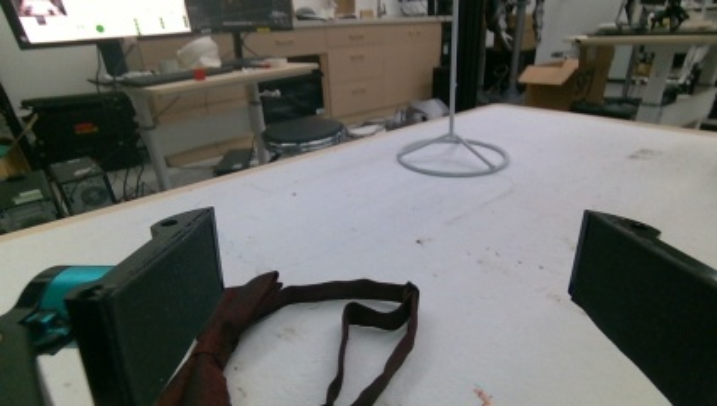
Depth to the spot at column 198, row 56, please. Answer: 1.67 metres.
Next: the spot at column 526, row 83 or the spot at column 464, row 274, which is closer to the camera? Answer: The spot at column 464, row 274.
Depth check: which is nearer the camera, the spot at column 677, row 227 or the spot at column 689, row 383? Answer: The spot at column 689, row 383.
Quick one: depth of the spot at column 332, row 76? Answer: 2.92 metres.
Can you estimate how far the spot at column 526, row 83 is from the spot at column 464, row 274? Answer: 2.18 metres.
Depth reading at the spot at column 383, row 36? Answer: 3.04 metres.
